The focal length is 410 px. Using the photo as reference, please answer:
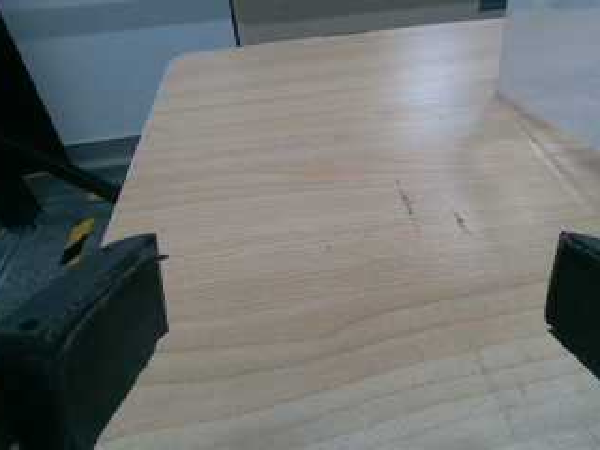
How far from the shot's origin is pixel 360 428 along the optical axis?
0.571 feet

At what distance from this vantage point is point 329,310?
0.731 ft

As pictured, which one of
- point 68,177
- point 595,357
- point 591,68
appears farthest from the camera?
point 68,177

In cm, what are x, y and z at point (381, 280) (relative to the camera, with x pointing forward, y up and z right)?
(23.5, -3.2, 4.7)

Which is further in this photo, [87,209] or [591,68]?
[87,209]

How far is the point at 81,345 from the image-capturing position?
0.06 meters

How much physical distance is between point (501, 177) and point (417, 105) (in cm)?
12.9

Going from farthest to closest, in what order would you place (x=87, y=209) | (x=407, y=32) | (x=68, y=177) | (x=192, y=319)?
1. (x=87, y=209)
2. (x=68, y=177)
3. (x=407, y=32)
4. (x=192, y=319)

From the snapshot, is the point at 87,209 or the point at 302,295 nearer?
the point at 302,295

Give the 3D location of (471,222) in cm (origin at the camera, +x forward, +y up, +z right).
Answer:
(26.5, 0.2, 11.3)

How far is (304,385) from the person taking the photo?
19.1 cm

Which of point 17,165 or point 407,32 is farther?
point 17,165

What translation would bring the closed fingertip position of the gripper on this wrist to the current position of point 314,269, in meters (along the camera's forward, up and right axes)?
(0.134, -0.019, -0.004)

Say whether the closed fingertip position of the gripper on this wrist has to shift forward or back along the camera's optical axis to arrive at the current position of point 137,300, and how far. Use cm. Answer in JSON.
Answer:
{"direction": "back", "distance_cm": 3.3}

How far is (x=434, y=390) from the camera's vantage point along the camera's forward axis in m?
0.18

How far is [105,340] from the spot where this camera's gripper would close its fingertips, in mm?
64

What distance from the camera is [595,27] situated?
28.4 centimetres

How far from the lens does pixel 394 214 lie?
0.909 ft

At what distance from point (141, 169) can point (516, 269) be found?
0.29 metres

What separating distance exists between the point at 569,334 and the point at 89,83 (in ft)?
5.40

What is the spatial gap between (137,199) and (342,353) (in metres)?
0.20

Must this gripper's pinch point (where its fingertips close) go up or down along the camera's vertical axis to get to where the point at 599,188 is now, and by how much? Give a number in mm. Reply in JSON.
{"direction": "up", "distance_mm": 33}

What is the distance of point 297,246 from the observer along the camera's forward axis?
26.3 centimetres

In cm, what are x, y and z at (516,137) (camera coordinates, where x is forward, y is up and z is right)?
(33.4, 7.3, 18.1)

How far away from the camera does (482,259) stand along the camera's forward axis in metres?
0.24

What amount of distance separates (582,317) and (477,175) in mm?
237

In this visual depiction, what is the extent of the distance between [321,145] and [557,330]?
281mm
